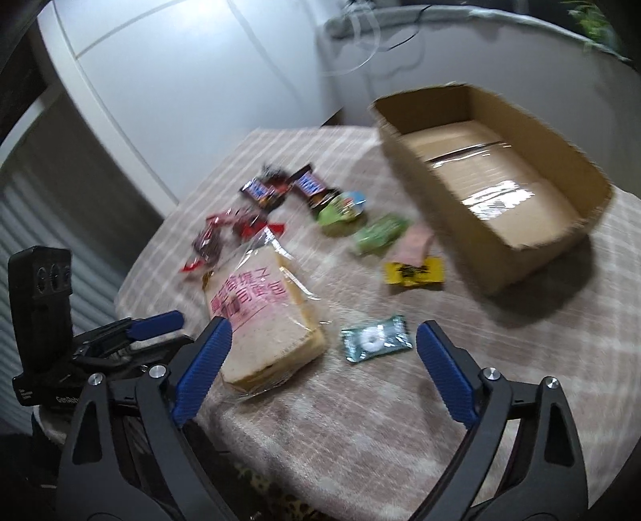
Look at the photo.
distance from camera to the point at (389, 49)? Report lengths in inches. ~19.2 in
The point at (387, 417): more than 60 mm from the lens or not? yes
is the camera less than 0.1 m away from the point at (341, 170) no
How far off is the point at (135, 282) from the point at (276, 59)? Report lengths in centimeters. ~59.6 cm
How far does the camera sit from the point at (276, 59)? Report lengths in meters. ~0.477 m
